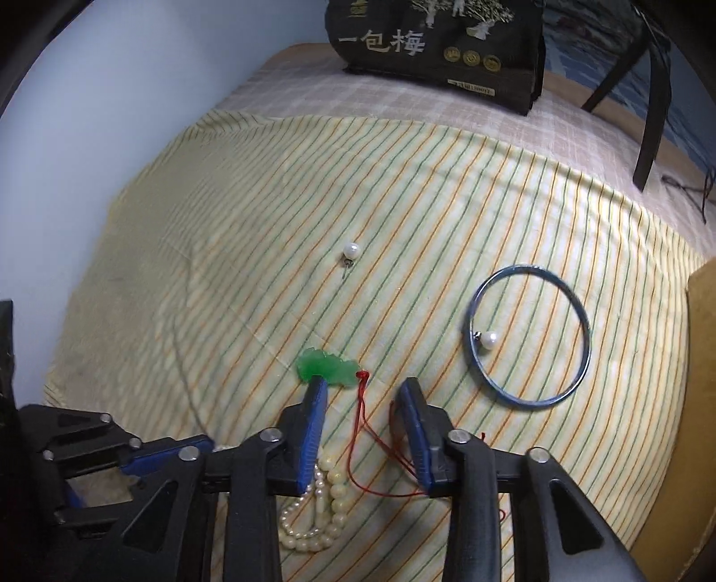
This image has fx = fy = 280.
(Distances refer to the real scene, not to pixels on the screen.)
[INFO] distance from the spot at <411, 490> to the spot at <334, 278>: 11 centimeters
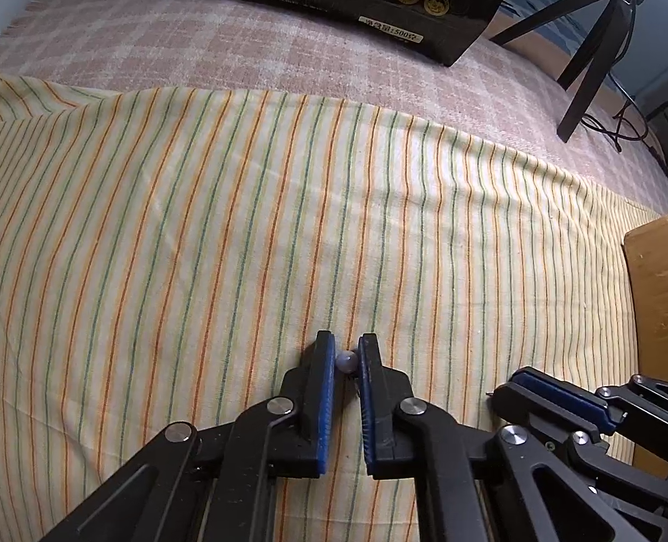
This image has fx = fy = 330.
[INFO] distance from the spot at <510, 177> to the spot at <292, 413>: 18 centimeters
